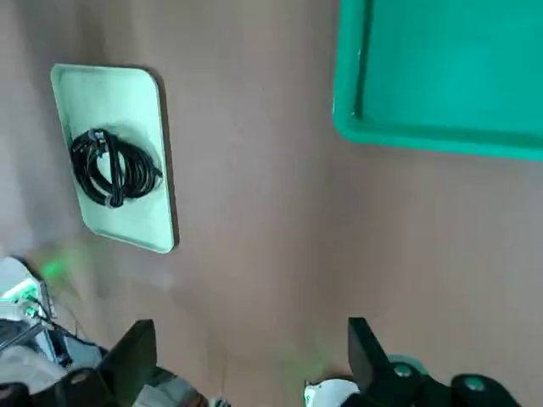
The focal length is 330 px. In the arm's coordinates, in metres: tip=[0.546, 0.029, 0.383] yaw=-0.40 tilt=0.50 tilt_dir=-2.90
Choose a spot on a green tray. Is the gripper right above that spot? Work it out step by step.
Green tray: at (442, 75)
Going straight down, the gripper lands at: (372, 147)
Offset right in the picture: about 0.075 m
Offset up in the picture: about 0.097 m
Picture right, in the arm's axes = (cos(yaw), sin(yaw)) = (cos(-0.40), sin(-0.40)) = (0.921, -0.389)
Picture up, in the arm's axes = (-sin(yaw), cos(yaw)) = (0.389, 0.921)
Move = offset right * picture right + offset up * picture up = 0.075 * (0.921, -0.389) + 0.097 * (0.389, 0.921) = (0.107, 0.060) m
Target = tip + move = (0.546, 0.029) + (0.107, 0.060) = (0.653, 0.089) m
Length of the move = sqrt(0.107^2 + 0.060^2) = 0.123 m
Lined up (within 0.02 m)? 0.123 >= 0.02, so no
